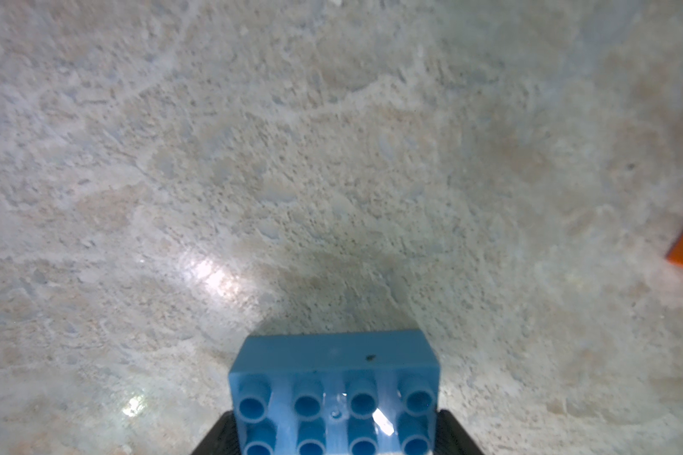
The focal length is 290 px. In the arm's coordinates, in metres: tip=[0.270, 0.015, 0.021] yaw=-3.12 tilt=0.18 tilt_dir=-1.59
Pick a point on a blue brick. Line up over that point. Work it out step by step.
Blue brick: pixel (333, 365)
Going straight down, the gripper lands at: (337, 421)
Error right in the image ≈ -0.002 m
Error up in the image ≈ 0.022 m
Image right, in the arm's axes = (cos(yaw), sin(yaw)) = (cos(-3.12), sin(-3.12)) = (-1.000, -0.022)
Image up, in the arm's axes = (-sin(yaw), cos(yaw)) = (0.022, -1.000)
Move = error right × image right + error up × image up = -0.002 × (-1.000, -0.022) + 0.022 × (0.022, -1.000) = (0.002, -0.022) m
Goal = tip + move = (0.270, 0.015) + (0.002, -0.022) = (0.272, -0.007) m
Distance to move = √(0.002² + (-0.022)²) = 0.022 m
Lined up before moving (within 0.02 m)? 0.022 ≥ 0.02, so no
